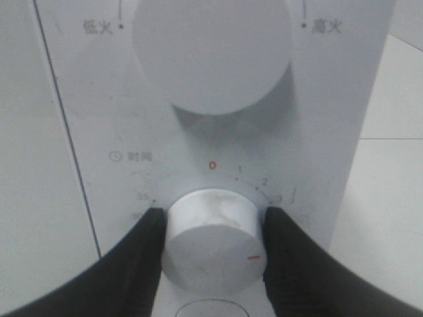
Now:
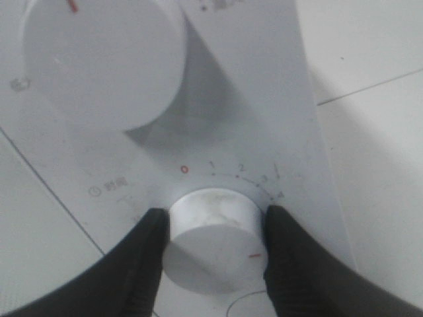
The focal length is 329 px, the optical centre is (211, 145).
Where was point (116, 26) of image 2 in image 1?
[242, 16]
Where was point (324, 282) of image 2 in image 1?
on the gripper
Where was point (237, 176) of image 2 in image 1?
[257, 188]
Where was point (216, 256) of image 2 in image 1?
[215, 257]
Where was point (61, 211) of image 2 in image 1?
[69, 164]
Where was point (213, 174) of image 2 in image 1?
[236, 178]
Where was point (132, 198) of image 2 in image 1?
[149, 175]
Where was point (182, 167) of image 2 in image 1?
[211, 162]
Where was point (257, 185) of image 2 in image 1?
[270, 201]
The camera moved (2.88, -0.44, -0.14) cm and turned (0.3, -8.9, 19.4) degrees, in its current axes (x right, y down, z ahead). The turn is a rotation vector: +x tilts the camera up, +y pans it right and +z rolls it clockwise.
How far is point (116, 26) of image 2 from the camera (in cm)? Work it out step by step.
In image 1: (242, 16)
Lens distortion: small
Without the rotation = (242, 16) rotated by (-0.3, 8.9, -19.4) degrees = (248, 4)
Parallax in x = 248 - 116 = 132 px
Pixels from centre = 248 - 211 = 37 px
Depth = (focal length · move right - pixels from centre · move ahead) / parallax = (329 · 2.88 - 37 · (-0.14)) / 132 = (947.52 - (-5.18)) / 132 = 952.7 / 132 = 7.2 cm
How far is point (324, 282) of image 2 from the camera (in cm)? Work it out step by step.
In image 1: it moves with the camera, so can't triangulate
Estimated depth ≈ 7.3 cm
